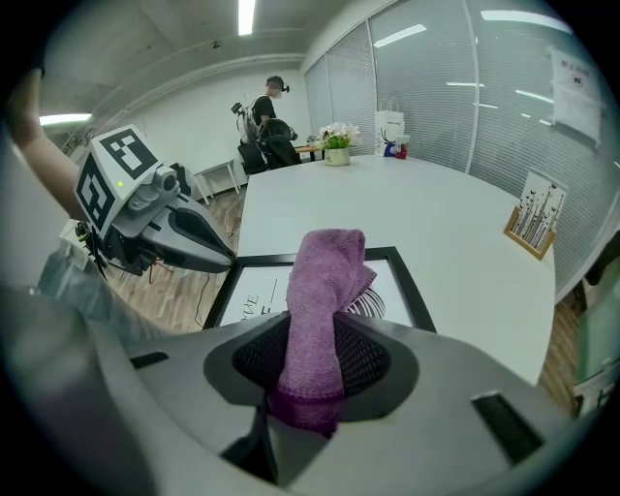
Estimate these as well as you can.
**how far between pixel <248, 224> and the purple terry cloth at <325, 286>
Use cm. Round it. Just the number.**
23

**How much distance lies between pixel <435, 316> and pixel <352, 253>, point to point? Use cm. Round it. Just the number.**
10

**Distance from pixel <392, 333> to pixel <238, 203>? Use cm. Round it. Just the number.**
292

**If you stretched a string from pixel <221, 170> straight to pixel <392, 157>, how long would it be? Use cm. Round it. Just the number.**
344

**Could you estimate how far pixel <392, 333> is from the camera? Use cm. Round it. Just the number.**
6

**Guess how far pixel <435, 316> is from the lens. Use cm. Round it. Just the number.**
10

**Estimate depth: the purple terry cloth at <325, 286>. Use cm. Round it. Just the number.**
11

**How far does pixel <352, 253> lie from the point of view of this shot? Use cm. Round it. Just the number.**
13

